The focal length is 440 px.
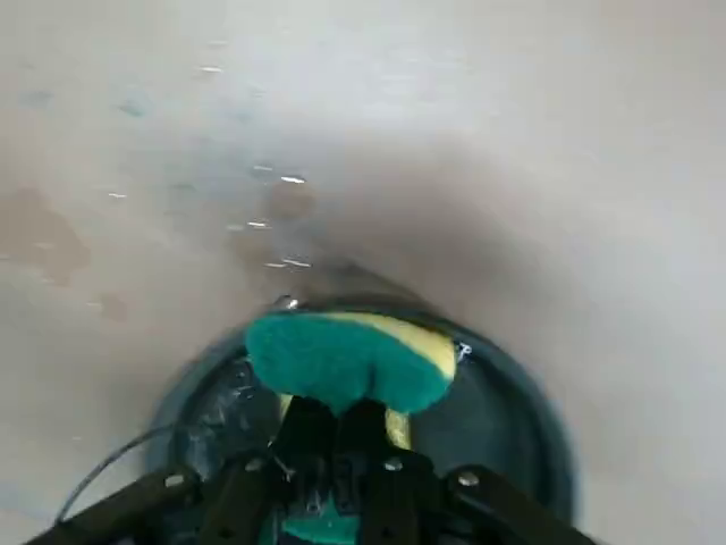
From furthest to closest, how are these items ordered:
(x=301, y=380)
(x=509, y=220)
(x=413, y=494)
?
(x=509, y=220)
(x=301, y=380)
(x=413, y=494)

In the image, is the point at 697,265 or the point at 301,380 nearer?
the point at 301,380

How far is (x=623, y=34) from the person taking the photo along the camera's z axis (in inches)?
5.51

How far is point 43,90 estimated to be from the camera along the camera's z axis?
152mm

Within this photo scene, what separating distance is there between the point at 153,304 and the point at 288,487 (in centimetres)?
10.2

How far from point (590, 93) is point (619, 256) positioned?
0.059m

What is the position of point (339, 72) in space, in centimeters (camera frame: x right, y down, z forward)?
(-0.9, -6.9, 14.7)

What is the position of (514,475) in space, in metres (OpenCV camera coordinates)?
(0.062, 0.083, 0.182)

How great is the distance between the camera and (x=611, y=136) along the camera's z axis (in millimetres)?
149

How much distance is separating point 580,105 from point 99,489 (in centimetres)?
25.6

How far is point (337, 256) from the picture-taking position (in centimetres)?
16.5

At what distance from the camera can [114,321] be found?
0.579ft

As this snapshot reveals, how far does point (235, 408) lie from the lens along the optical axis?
0.187m

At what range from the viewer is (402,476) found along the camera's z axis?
9.7 cm

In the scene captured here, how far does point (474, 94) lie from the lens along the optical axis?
147mm

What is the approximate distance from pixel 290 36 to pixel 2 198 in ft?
0.406

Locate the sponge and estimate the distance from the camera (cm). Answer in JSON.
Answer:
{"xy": [340, 361], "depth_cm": 13.6}

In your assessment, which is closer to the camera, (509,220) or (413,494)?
(413,494)
